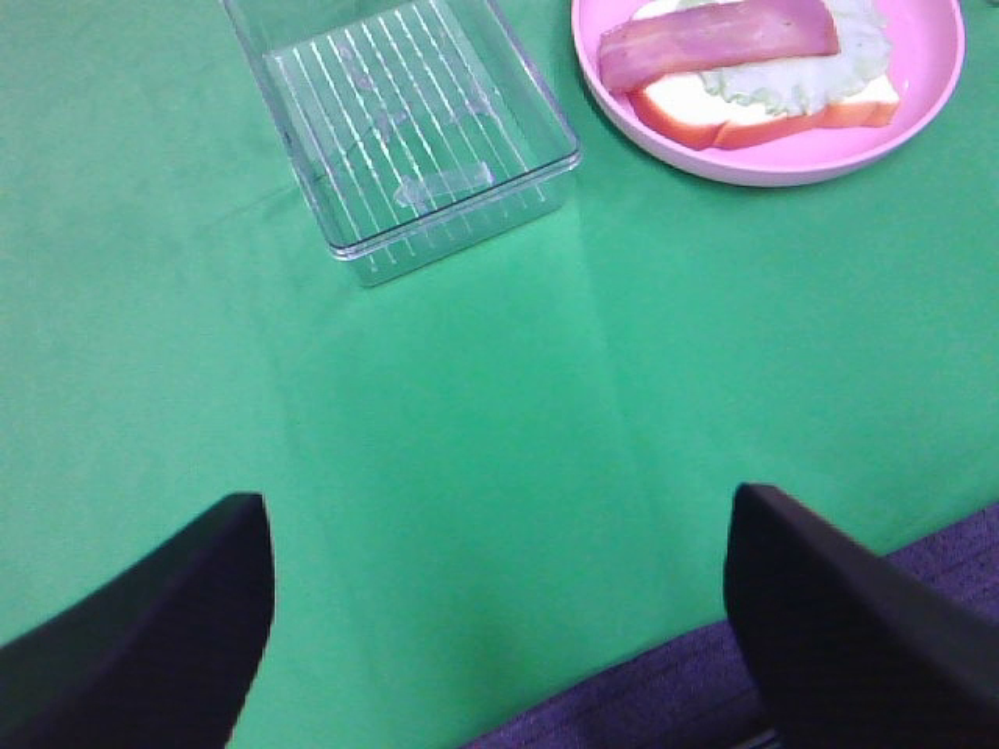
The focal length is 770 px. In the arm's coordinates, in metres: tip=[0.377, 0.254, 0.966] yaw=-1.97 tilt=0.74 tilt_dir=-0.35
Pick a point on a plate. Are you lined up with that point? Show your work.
Plate: at (924, 27)
Going straight down, the gripper lands at: (503, 610)
Gap right in the image ≈ 0.235 m
Gap up in the image ≈ 0.313 m
Image right, in the arm's axes = (cos(yaw), sin(yaw)) = (cos(-1.97), sin(-1.97)) = (-0.389, -0.921)
Image up, in the arm's axes = (-sin(yaw), cos(yaw)) = (0.921, -0.389)
Move = gap right · image right + gap up · image up = 0.235 · (-0.389, -0.921) + 0.313 · (0.921, -0.389) = (0.197, -0.338) m
New position = tip + move = (0.377, 0.254) + (0.197, -0.338) = (0.574, -0.084) m
Distance to move = √(0.197² + (-0.338)²) = 0.391 m
Lined up (within 0.02 m)? 0.391 ≥ 0.02, so no
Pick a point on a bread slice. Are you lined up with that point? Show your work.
Bread slice: at (675, 105)
Going straight down, the gripper lands at: (503, 610)
Gap right in the image ≈ 0.091 m
Gap up in the image ≈ 0.258 m
Image right, in the arm's axes = (cos(yaw), sin(yaw)) = (cos(-1.97), sin(-1.97)) = (-0.389, -0.921)
Image up, in the arm's axes = (-sin(yaw), cos(yaw)) = (0.921, -0.389)
Move = gap right · image right + gap up · image up = 0.091 · (-0.389, -0.921) + 0.258 · (0.921, -0.389) = (0.202, -0.184) m
New position = tip + move = (0.377, 0.254) + (0.202, -0.184) = (0.579, 0.070) m
Distance to move = √(0.202² + (-0.184)²) = 0.273 m
Lined up (within 0.02 m)? 0.273 ≥ 0.02, so no
